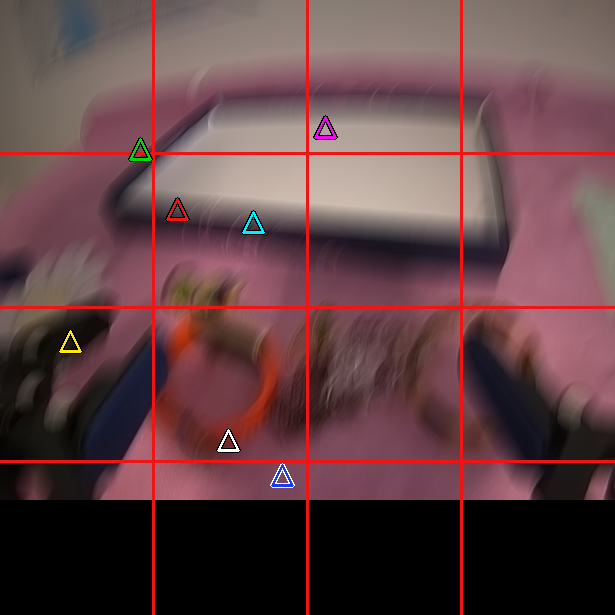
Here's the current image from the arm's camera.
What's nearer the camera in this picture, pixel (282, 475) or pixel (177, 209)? pixel (282, 475)
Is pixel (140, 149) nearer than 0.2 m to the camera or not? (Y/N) N
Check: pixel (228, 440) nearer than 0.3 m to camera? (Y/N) Y
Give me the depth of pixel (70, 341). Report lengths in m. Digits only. 0.117
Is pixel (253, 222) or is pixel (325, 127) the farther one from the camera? pixel (325, 127)
